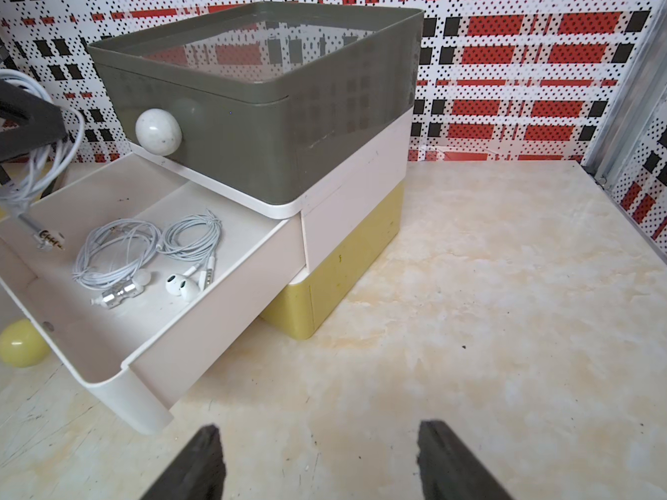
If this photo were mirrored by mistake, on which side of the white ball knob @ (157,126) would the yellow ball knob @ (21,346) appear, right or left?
right

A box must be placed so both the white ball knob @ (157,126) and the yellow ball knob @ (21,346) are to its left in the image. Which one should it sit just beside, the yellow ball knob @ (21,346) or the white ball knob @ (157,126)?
the white ball knob

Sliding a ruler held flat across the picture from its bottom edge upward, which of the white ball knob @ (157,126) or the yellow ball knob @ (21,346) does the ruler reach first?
the yellow ball knob

